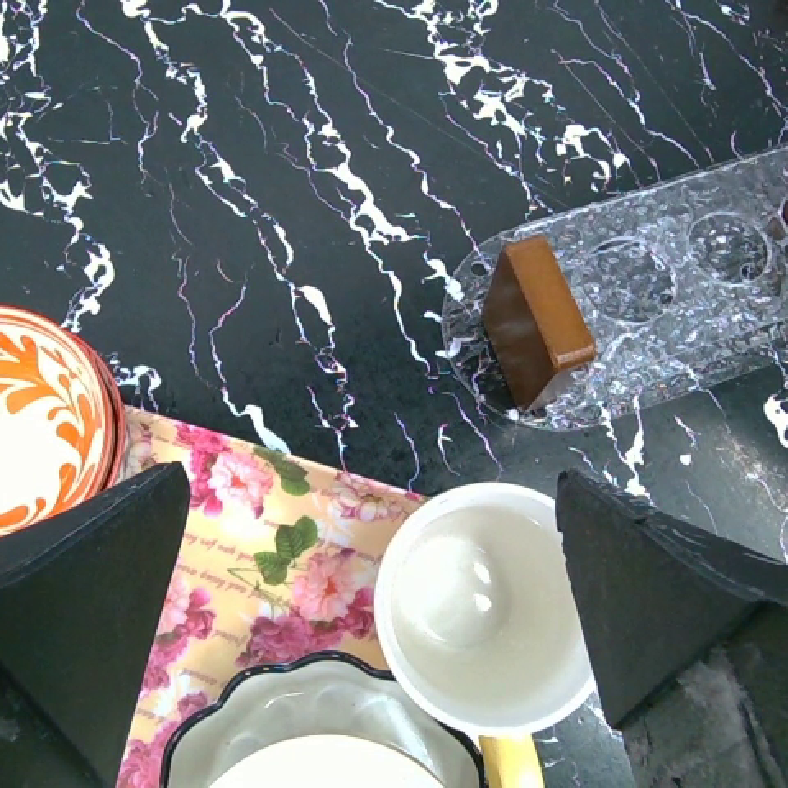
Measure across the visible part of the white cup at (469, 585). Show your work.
Real span ≈ 7.9 cm
Edge pixels: (448, 491), (504, 736)
Apparent span = sqrt((504 - 448)^2 + (736 - 491)^2) = 251 px
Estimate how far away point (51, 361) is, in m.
0.290
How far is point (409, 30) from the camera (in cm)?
39.7
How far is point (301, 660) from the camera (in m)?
0.260
